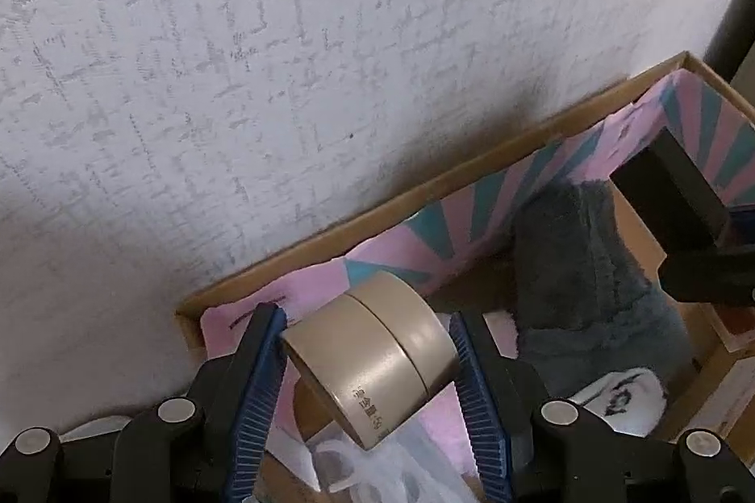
Q: Ignore everything else; how wide is the round beige jar? Report lengths in millimetres.
A: about 31 millimeters
Q: Estimate depth: the round beige jar. Report lengths in millimetres.
A: about 104 millimeters
